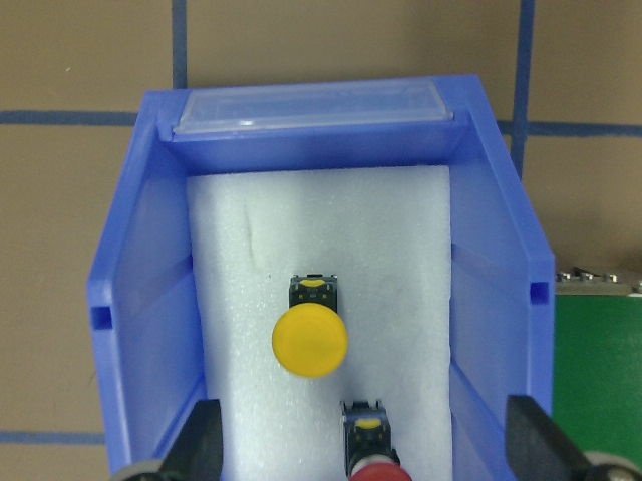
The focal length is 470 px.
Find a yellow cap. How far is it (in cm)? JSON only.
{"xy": [308, 335], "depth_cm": 23.2}
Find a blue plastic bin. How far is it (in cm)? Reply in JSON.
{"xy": [435, 120], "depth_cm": 25.8}
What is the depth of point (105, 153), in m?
0.32
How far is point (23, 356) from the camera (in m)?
0.34
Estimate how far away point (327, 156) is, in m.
0.28
